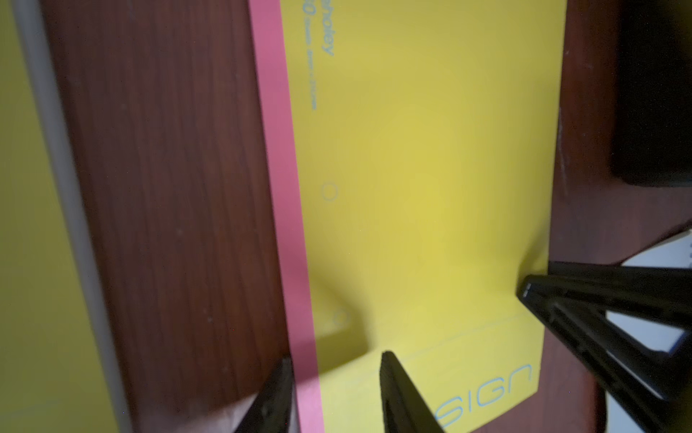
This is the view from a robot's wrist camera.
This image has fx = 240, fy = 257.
[request] depth from camera for pixel <398, 292>
Roughly is fine.
[reply] Approximately 11 cm.
[request] How much farther from the viewer is the cover at <431, 188> than pixel <309, 131>? Roughly is fine.
[reply] Approximately 2 cm.
[request] Check whether the distance from the camera to pixel <491, 59> is below 30 cm.
[reply] Yes.
[request] Camera distance of pixel <332, 224>? Roughly is fine.
[reply] Approximately 10 cm.
[request] Is it the case that pixel <402, 32> is closer to the camera than pixel <487, 274>?
[reply] Yes.
